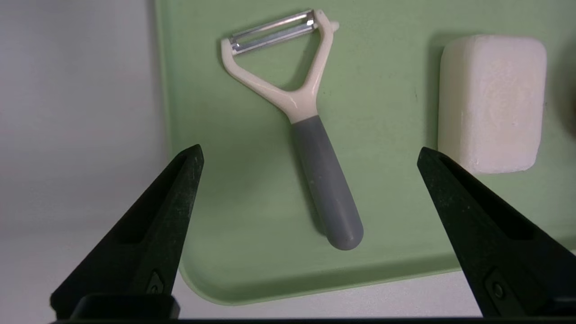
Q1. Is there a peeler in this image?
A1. Yes

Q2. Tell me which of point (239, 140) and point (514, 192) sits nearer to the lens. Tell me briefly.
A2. Going with point (239, 140).

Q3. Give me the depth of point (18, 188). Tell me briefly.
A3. Somewhere near 157mm.

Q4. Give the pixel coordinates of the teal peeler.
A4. I can't find the teal peeler in this picture.

